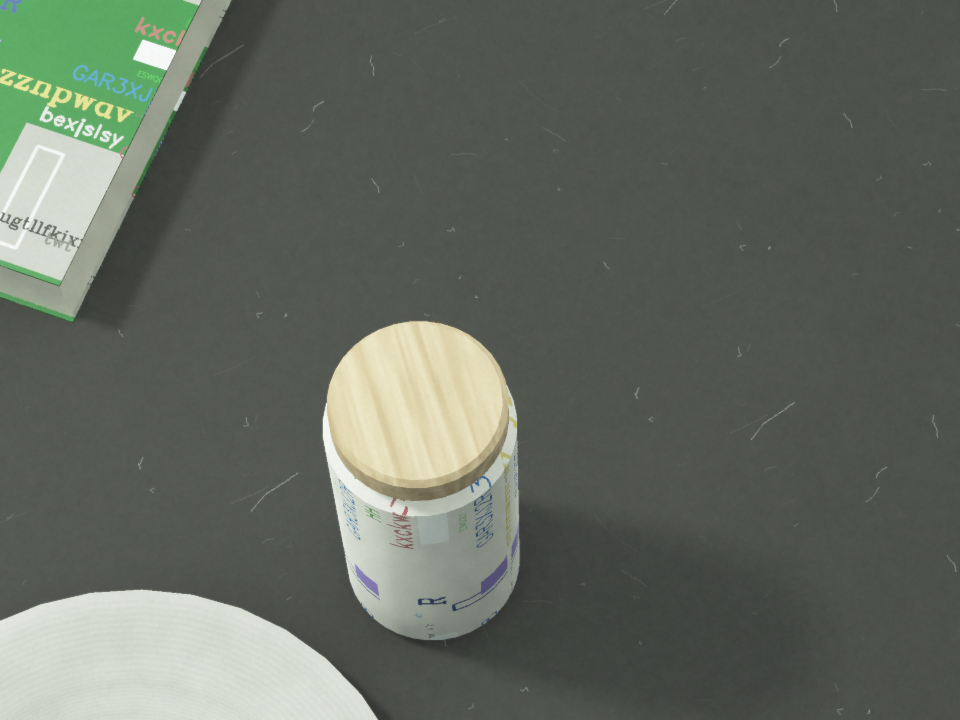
Q: Depth estimate for the jar at (425, 478), please.
[A] 0.453 m
[B] 0.853 m
A: B
Q: Depth estimate for the point at (215, 602), please.
[A] 0.668 m
[B] 0.979 m
A: B
Q: Depth estimate for the point at (378, 673), please.
[A] 1.841 m
[B] 0.983 m
A: B
Q: Depth estimate for the point at (381, 449), please.
[A] 1.534 m
[B] 4.908 m
[C] 2.744 m
[D] 0.857 m
A: D
Q: Depth estimate for the point at (51, 177), please.
[A] 1.753 m
[B] 1.035 m
A: B
